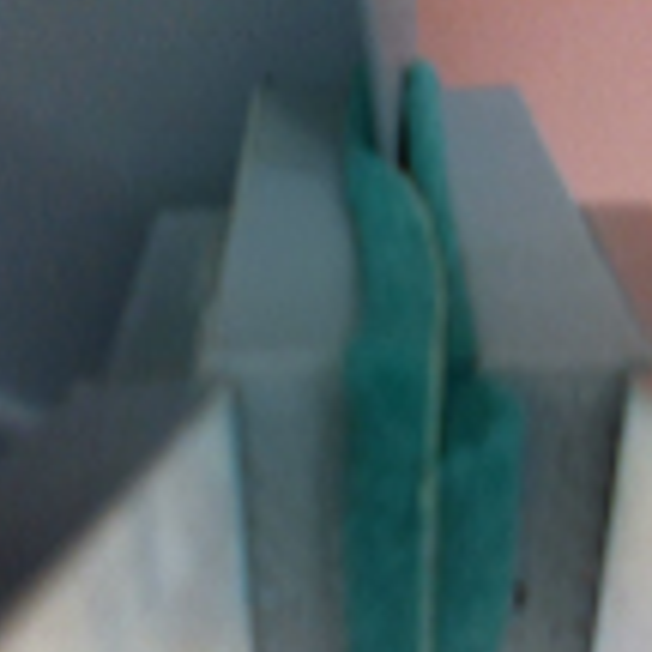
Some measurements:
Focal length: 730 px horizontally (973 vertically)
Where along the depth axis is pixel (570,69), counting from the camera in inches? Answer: 7.3 in.
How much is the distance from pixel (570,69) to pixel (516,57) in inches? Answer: 0.6 in.
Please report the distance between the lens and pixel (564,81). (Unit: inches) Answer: 7.3 in.
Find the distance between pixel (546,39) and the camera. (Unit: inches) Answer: 7.1 in.
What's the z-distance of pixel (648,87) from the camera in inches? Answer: 7.5 in.
